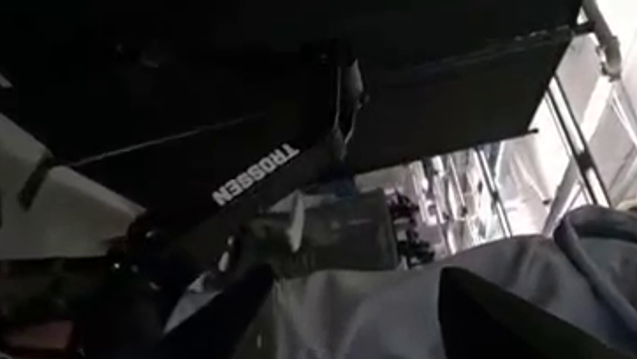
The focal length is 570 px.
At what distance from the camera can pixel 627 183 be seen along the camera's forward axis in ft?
11.939

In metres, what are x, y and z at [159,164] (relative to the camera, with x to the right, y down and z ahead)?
(-0.604, -0.056, 2.145)

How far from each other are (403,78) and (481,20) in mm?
301

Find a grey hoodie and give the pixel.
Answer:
(616, 308)

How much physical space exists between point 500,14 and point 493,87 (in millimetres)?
425

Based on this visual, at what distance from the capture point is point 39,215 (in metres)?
1.835

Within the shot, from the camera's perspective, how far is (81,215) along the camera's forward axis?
210.3 centimetres

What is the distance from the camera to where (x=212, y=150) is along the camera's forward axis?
2.106m

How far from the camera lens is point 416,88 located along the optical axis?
5.869 feet

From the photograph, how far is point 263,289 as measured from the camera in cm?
9.1

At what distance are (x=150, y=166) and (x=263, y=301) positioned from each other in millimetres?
2159

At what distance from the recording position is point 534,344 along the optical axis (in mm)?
73

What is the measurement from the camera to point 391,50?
1538 millimetres

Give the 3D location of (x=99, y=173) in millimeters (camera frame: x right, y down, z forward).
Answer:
(-831, -23, 2134)
